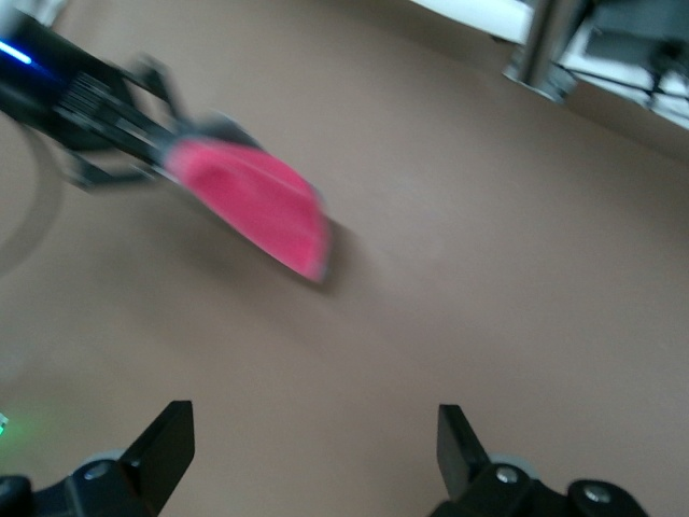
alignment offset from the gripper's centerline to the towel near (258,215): left: 3.0 in, then up: 2.9 in
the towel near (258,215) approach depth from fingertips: 10.5 in
